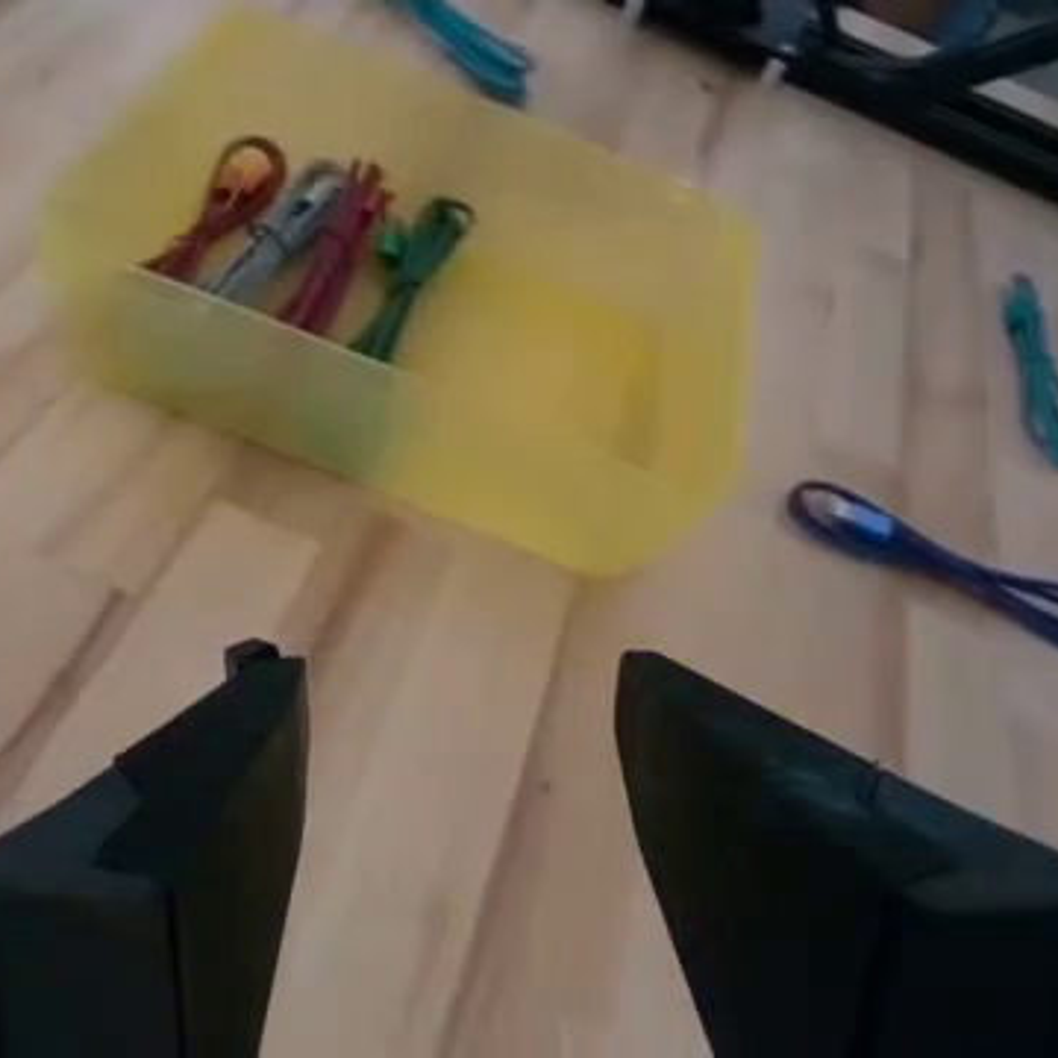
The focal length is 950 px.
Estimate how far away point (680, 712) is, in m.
0.089
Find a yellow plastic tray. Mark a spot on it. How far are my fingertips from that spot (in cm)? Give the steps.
Where the fingertips would meet: pixel (481, 705), depth ≈ 11.0 cm
Yellow plastic tray: pixel (556, 321), depth ≈ 45.5 cm
Ahead = object depth − fingertip depth = 45.5 − 11.0 = 34.5 cm
Right of the fingertips ≈ 6.8 cm
Down from the fingertips ≈ -12.3 cm
Distance = √(ahead² + right² + down²) = √(34.5² + 6.8² + (-12.3)²) = 37.3 cm
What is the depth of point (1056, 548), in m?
0.456
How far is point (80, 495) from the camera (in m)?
0.337
